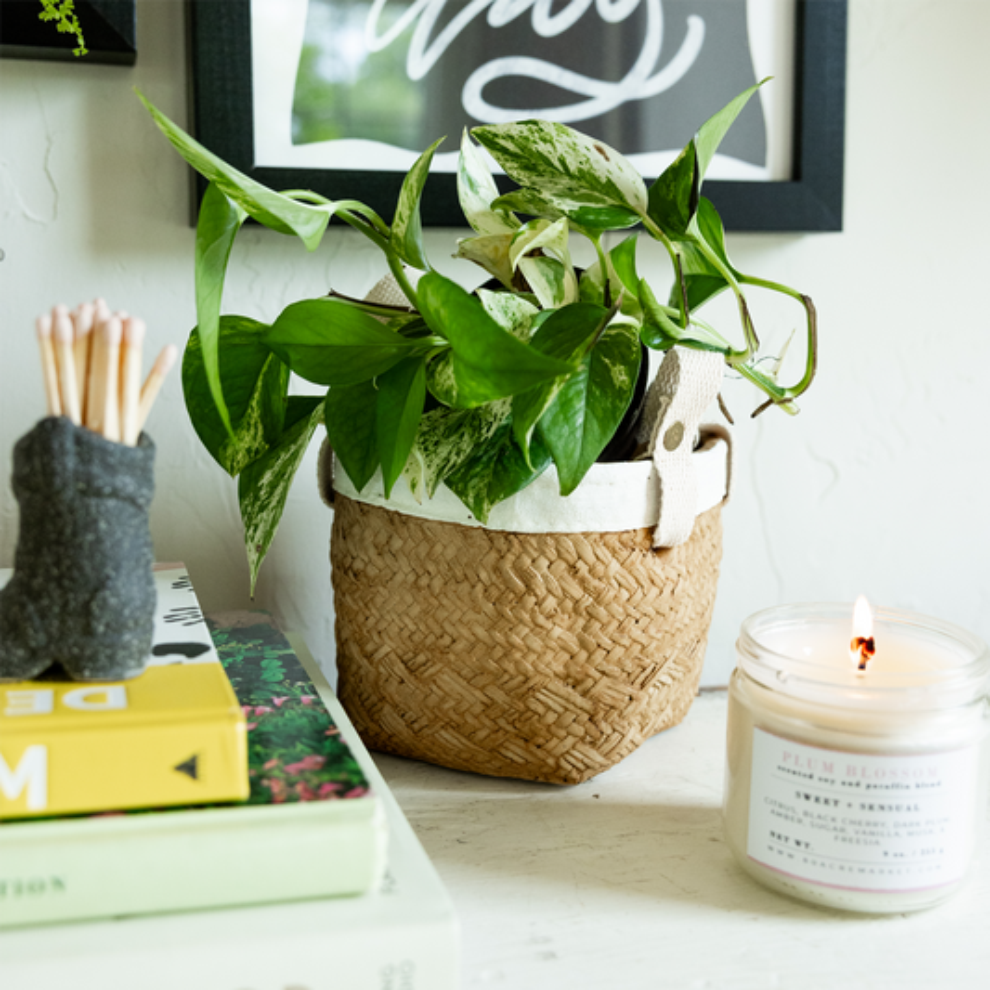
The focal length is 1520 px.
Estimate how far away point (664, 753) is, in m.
0.692
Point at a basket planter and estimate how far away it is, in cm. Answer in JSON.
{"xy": [522, 623], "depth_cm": 59.8}
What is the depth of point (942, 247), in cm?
81.0
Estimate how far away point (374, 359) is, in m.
0.565
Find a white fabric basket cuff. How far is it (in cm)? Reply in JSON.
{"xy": [550, 509], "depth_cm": 59.1}
